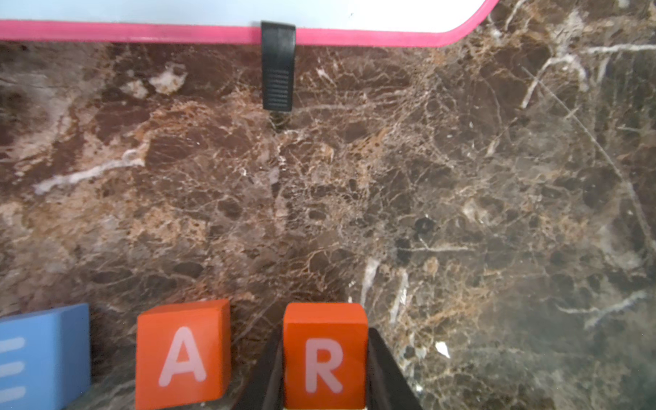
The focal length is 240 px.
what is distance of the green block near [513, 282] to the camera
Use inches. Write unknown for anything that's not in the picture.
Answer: unknown
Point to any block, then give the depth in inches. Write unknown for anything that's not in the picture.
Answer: [182, 357], 3 inches
